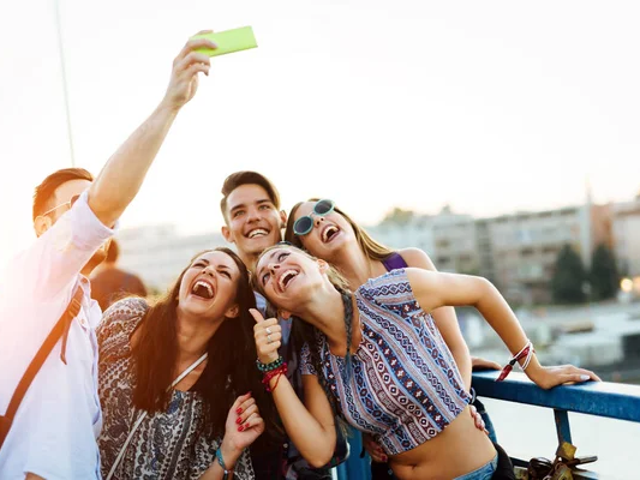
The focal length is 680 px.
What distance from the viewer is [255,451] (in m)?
2.53

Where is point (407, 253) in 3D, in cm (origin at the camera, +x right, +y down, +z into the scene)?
(37, 6, 290)

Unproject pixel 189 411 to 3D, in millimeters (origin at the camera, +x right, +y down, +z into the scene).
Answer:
(-461, 602, 2368)

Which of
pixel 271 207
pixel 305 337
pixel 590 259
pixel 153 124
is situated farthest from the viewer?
pixel 590 259

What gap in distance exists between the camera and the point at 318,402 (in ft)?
7.64

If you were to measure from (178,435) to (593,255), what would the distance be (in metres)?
80.2

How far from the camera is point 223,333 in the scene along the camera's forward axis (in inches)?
103

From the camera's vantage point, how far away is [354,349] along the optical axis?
2358mm

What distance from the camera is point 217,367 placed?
2514 mm

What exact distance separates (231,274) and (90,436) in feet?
3.05

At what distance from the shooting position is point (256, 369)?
8.36 ft

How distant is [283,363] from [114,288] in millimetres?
1843

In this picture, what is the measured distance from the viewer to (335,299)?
2392mm

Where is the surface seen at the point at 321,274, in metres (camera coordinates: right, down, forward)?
(0.00, 0.12, 2.46)

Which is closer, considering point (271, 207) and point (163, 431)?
point (163, 431)

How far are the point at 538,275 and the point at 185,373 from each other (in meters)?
81.2

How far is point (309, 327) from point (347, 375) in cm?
26

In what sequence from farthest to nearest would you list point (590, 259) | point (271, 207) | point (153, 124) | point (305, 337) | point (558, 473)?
point (590, 259)
point (271, 207)
point (305, 337)
point (558, 473)
point (153, 124)

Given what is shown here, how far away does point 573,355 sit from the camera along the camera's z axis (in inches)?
2485

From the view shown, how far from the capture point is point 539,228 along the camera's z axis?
261 ft

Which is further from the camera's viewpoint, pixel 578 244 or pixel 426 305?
pixel 578 244

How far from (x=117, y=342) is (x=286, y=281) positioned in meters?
0.66
